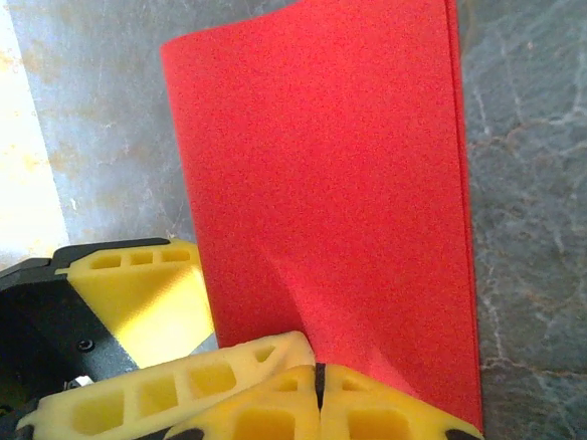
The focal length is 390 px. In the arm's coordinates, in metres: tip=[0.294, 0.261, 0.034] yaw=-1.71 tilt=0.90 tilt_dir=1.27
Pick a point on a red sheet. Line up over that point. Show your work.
Red sheet: pixel (318, 107)
Going straight down, the gripper lands at: (361, 365)
Offset right in the picture: about -0.014 m
Offset up in the picture: about 0.063 m
Picture right, in the arm's axes = (cos(yaw), sin(yaw)) = (cos(-1.71), sin(-1.71)) = (-0.139, -0.990)
Picture up, in the arm's axes = (-sin(yaw), cos(yaw)) = (0.990, -0.139)
Move = offset right * picture right + offset up * picture up = -0.014 * (-0.139, -0.990) + 0.063 * (0.990, -0.139) = (0.064, 0.005) m
Goal = tip + move = (0.294, 0.261) + (0.064, 0.005) = (0.358, 0.266) m
Distance to move = sqrt(0.064^2 + 0.005^2) = 0.064 m
Lined up to begin with (within 0.02 m)? 0.064 >= 0.02, so no
